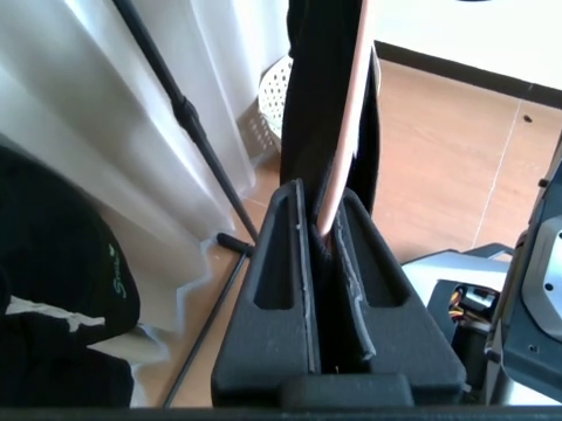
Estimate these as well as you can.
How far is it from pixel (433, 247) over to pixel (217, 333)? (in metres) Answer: 0.790 metres.
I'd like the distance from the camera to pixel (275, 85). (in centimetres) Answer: 132.9 centimetres.
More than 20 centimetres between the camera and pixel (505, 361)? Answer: Yes.
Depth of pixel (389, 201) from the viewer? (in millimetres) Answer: 1400 millimetres.
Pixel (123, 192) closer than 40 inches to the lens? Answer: Yes.
